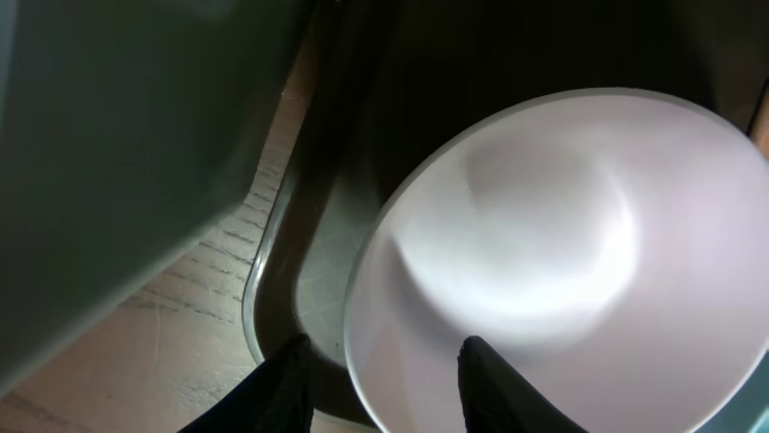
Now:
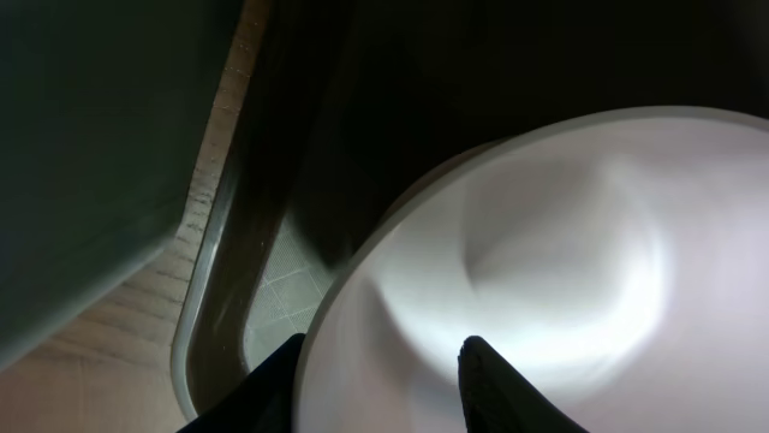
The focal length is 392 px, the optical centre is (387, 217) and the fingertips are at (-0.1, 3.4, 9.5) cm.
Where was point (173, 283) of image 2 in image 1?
[240, 243]
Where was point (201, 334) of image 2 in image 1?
[264, 288]
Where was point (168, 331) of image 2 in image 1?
[234, 285]
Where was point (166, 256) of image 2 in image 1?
[236, 220]
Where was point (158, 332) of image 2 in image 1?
[225, 286]
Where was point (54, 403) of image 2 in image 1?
[136, 346]
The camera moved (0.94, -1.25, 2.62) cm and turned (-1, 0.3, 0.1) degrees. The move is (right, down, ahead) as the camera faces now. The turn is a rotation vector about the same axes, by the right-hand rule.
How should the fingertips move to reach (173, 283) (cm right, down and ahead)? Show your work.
Match in image 1: (240, 243)
Lens distortion: small
Without the rotation = (240, 243) rotated by (1, -0.3, -0.1) degrees = (238, 236)
Disparity in x = 238 - 173 = 65 px
Pixels from centre = 238 - 387 = -149 px
Depth = (focal length * move right - pixels from centre * move ahead) / disparity = (392 * 0.94 - (-149) * 2.62) / 65 = (368.48 - (-390.38)) / 65 = 758.86 / 65 = 11.7 cm
Right of the camera = (x - centre x) * depth / focal length = (173 - 387) * 11.7 / 392 = -6.4 cm
Down from the camera = (y - centre y) * depth / focal length = (283 - 217) * 11.7 / 392 = 2.0 cm
Offset = (right, down, depth) - fingertips = (-6.4, 2.0, 11.7) - (-0.1, 3.4, 9.5) = (-6.3, -1.4, 2.2) cm
Is that point where the fingertips would close? no
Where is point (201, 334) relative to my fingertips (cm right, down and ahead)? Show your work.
Match in image 1: (264, 288)
Lens distortion: small
Without the rotation = (264, 288) rotated by (1, -0.3, -0.1) degrees = (262, 281)
Disparity in x = 262 - 201 = 61 px
Pixels from centre = 262 - 387 = -125 px
Depth = (focal length * move right - pixels from centre * move ahead) / disparity = (392 * 0.94 - (-125) * 2.62) / 61 = (368.48 - (-327.5)) / 61 = 695.98 / 61 = 11.4 cm
Right of the camera = (x - centre x) * depth / focal length = (201 - 387) * 11.4 / 392 = -5.4 cm
Down from the camera = (y - centre y) * depth / focal length = (334 - 217) * 11.4 / 392 = 3.4 cm
Offset = (right, down, depth) - fingertips = (-5.4, 3.4, 11.4) - (-0.1, 3.4, 9.5) = (-5.3, 0.0, 1.9) cm
Is that point where the fingertips would close? no
